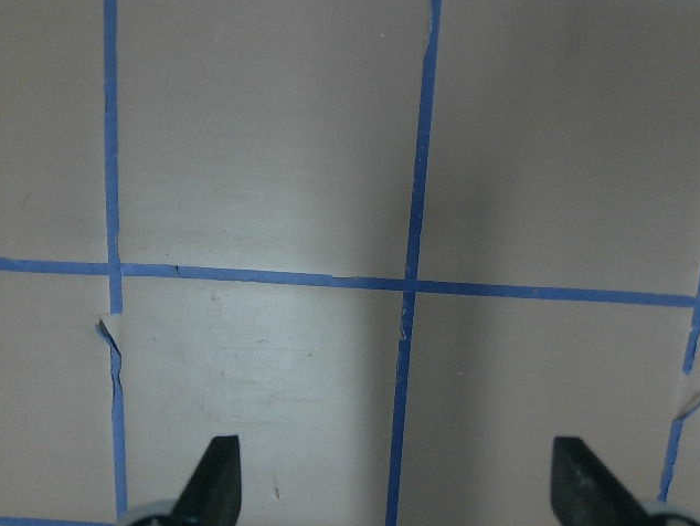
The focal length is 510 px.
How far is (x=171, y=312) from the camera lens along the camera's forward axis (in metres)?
0.429

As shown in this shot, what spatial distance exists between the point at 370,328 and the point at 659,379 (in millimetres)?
252

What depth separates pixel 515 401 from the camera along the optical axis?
440 mm

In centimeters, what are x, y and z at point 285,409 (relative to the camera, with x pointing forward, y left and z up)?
(44.4, 5.6, -12.7)

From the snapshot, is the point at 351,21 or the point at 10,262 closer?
the point at 351,21

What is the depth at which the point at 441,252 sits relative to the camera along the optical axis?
41.6 cm

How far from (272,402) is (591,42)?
38.6cm

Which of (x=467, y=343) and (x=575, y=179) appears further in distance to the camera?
(x=467, y=343)

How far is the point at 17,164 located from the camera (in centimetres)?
40.6

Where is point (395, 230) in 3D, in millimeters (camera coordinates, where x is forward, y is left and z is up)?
(413, -37, 26)

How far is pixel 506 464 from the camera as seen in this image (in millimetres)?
452

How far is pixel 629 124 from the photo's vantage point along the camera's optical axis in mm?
394

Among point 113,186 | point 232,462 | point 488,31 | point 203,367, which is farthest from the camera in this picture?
point 203,367

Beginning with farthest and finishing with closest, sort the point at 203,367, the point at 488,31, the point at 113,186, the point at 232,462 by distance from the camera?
the point at 203,367, the point at 113,186, the point at 488,31, the point at 232,462

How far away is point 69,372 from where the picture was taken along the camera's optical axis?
17.33 inches

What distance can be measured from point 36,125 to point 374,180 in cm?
26.8

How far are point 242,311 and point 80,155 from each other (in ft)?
0.581

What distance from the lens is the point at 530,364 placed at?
433 millimetres

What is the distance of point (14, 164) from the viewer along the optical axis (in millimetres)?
406

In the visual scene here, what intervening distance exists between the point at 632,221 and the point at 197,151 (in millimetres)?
352

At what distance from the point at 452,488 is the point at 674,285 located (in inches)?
10.14

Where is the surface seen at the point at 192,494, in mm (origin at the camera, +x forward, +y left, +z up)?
(115, 35, -52)

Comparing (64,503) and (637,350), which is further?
(64,503)
